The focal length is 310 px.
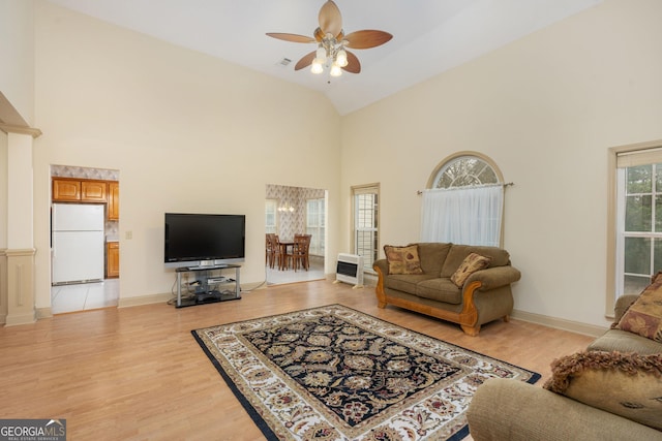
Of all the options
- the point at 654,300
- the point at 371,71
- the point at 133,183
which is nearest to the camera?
the point at 654,300

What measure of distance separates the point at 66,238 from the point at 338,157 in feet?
19.2

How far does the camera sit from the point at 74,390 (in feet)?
7.79

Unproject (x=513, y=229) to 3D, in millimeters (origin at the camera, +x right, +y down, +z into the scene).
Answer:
(2489, 127, 4223)

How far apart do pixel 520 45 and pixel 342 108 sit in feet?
11.8

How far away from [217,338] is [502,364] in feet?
9.49

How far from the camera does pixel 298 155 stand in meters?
6.42

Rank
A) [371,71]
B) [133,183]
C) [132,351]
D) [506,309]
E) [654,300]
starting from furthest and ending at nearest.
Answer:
1. [371,71]
2. [133,183]
3. [506,309]
4. [132,351]
5. [654,300]

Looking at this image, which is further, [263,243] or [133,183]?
[263,243]

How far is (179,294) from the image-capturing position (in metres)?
4.62

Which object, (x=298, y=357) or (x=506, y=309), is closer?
(x=298, y=357)

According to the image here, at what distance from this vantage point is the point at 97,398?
228cm

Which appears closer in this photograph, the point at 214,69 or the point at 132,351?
the point at 132,351

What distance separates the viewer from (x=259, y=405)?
2.21 meters

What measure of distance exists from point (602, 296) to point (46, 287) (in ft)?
22.6

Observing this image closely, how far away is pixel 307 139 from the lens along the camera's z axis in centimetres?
657

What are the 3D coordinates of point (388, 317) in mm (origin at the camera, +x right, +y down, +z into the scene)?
(793, 1343, 4277)

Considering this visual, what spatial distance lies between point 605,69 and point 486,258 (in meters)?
2.47

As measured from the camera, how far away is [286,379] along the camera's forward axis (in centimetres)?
256

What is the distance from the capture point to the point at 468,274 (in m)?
3.76

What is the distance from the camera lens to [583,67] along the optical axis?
3.60 meters

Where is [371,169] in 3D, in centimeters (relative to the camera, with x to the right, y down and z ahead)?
(84, -104, 636)

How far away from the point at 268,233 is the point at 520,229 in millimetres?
7100
